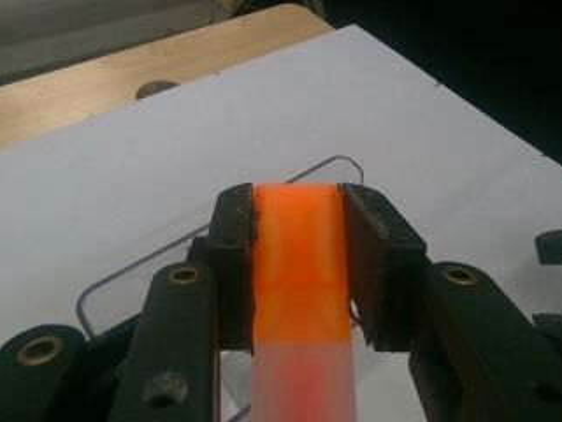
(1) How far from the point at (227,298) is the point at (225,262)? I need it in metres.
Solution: Looks like 0.008 m.
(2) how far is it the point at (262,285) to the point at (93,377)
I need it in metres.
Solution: Around 0.038 m, point to point.
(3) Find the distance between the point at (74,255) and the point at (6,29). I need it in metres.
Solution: Just about 1.497 m.
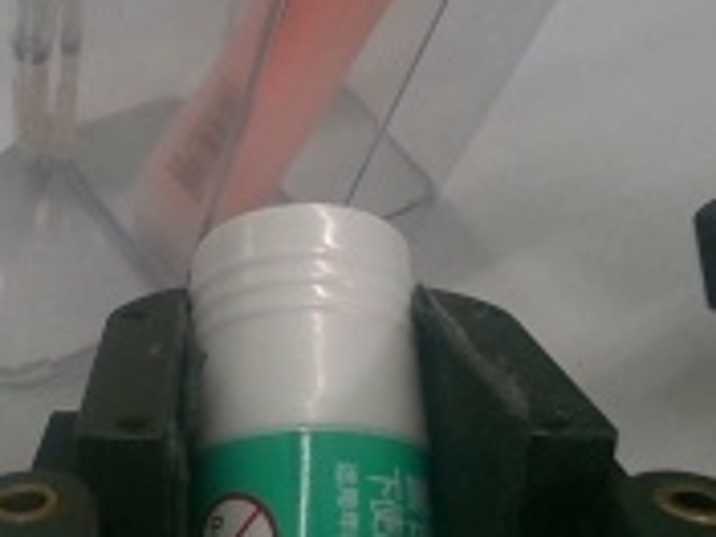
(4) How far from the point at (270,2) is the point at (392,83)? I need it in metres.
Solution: Looks like 0.046 m.
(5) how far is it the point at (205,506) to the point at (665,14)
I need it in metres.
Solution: Around 0.306 m, point to point.
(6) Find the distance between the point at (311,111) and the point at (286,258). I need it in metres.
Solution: Just about 0.070 m.
